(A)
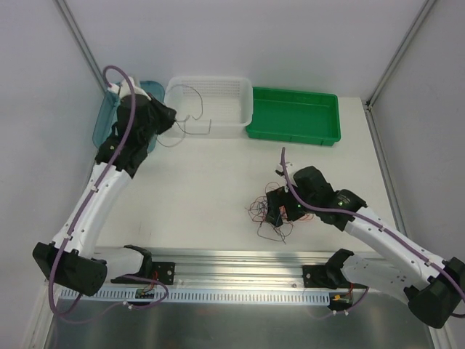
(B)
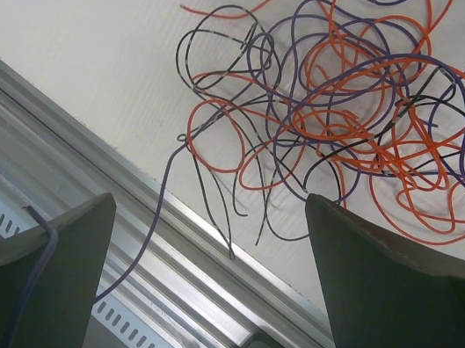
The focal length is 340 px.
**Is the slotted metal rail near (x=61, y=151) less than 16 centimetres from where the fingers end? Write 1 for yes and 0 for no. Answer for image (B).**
0

